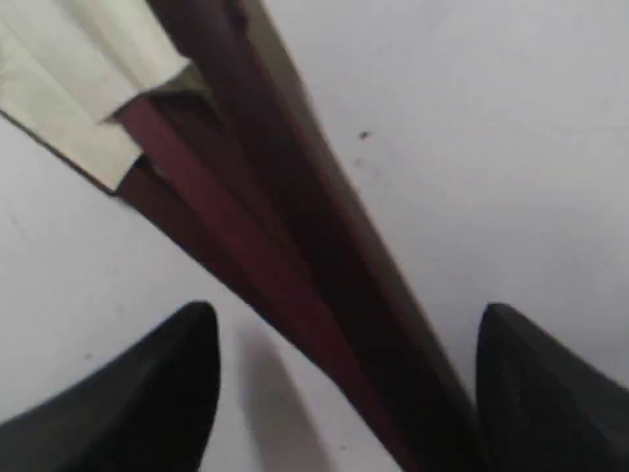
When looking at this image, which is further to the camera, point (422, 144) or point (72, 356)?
point (72, 356)

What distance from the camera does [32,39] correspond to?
0.139 metres

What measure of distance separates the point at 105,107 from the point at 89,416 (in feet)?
0.272

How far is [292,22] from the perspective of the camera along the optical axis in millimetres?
119

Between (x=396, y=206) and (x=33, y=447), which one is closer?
(x=33, y=447)

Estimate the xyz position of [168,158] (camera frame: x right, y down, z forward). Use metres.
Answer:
(-0.033, -0.018, 0.134)

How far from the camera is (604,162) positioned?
0.353ft

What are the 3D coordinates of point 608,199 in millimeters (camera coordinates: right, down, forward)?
(55, -7, 108)

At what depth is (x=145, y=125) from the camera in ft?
0.441

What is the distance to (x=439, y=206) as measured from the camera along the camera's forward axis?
118 millimetres

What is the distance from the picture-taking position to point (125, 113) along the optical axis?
135 mm

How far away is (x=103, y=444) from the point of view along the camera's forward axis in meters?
0.069

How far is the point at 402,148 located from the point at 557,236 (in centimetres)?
3.5

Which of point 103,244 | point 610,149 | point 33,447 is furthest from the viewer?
point 103,244

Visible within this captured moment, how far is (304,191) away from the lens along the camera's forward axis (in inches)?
4.98

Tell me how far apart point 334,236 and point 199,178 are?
0.033 m

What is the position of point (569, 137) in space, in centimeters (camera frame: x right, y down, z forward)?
(4.8, -1.8, 10.8)

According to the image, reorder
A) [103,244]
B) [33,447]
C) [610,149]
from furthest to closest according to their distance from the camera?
[103,244], [610,149], [33,447]

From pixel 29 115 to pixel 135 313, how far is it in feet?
0.177

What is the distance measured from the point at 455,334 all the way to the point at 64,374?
0.103 metres

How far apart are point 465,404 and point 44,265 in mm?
109

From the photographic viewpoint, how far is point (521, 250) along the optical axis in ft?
0.380

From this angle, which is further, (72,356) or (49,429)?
(72,356)
